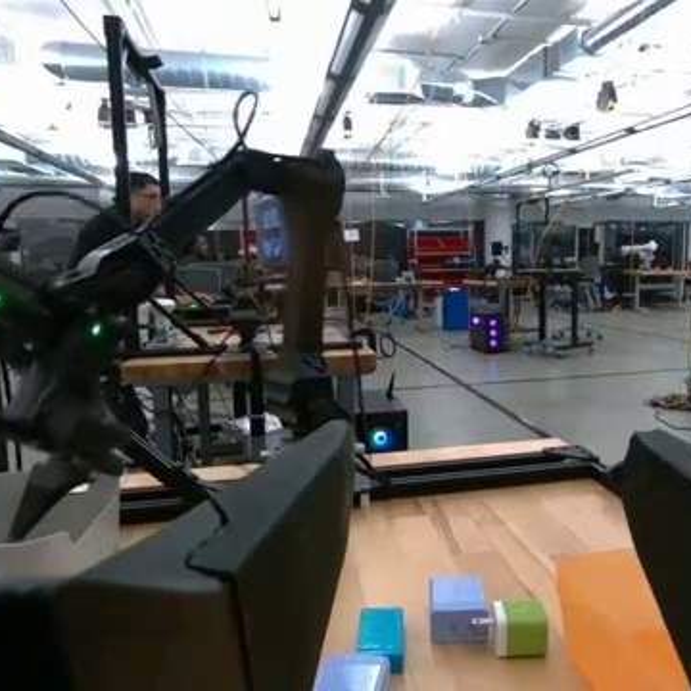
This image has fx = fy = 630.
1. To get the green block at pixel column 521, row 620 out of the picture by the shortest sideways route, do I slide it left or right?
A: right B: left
A
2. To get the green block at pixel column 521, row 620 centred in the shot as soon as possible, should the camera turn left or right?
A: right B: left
A
